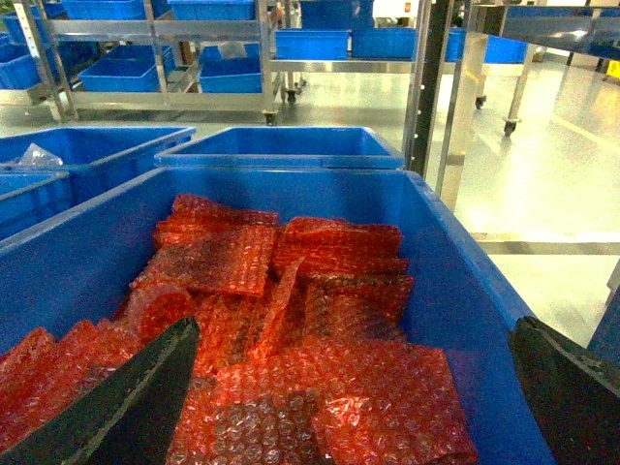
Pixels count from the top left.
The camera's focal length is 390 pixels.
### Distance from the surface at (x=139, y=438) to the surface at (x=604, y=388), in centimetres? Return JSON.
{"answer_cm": 8.8}

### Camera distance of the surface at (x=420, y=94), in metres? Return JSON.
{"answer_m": 0.728}

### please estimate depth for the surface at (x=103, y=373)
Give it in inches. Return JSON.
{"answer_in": 9.6}

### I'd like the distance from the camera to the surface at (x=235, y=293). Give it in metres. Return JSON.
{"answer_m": 0.366}

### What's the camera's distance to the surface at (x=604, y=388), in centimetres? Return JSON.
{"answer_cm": 7.3}

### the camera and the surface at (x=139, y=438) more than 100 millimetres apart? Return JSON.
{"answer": false}

